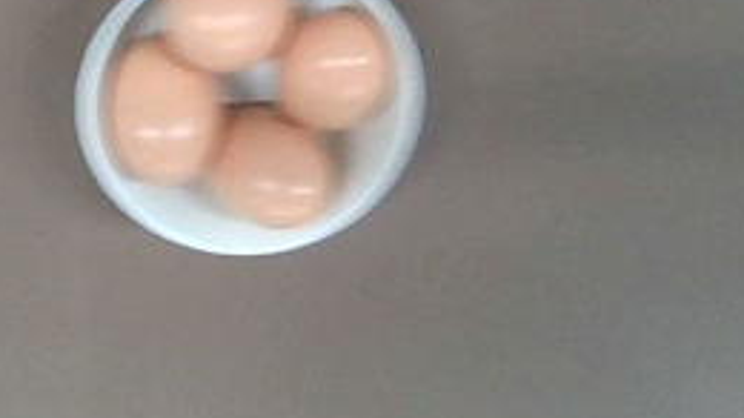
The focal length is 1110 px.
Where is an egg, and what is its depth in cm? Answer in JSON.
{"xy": [164, 110], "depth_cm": 38.5}
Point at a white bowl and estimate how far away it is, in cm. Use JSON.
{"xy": [184, 216], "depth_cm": 41.1}
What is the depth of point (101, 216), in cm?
45.8
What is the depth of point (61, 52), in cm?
42.7
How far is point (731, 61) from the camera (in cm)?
44.7
